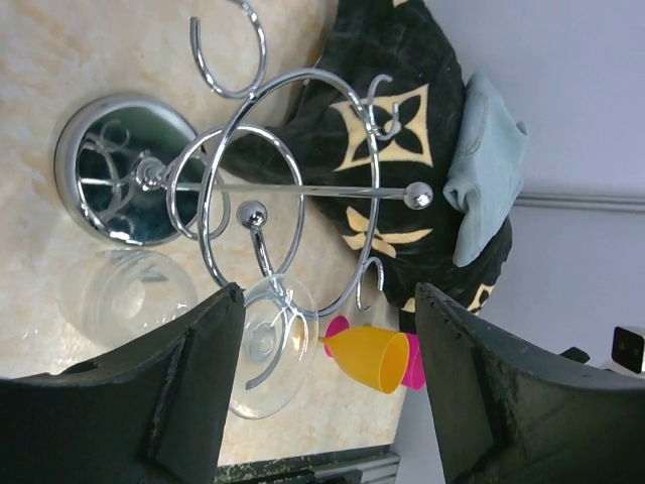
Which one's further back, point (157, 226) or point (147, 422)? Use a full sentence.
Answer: Of point (157, 226) and point (147, 422), the more distant from the viewpoint is point (157, 226).
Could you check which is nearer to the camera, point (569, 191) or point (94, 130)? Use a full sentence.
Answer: For point (569, 191) versus point (94, 130), closer to the camera is point (94, 130).
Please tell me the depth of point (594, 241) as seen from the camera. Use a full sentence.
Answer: The camera is separated from point (594, 241) by 94.5 centimeters.
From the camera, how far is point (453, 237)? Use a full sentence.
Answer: The camera is separated from point (453, 237) by 60.7 centimeters.
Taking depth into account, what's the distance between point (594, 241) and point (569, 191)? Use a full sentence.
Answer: Measured in 3D, the distance from point (594, 241) to point (569, 191) is 13.8 centimeters.
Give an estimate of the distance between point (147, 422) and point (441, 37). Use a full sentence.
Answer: The distance from point (147, 422) to point (441, 37) is 61.4 centimeters.
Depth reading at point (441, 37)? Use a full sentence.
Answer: Seen from the camera, point (441, 37) lies at a depth of 55.5 centimeters.
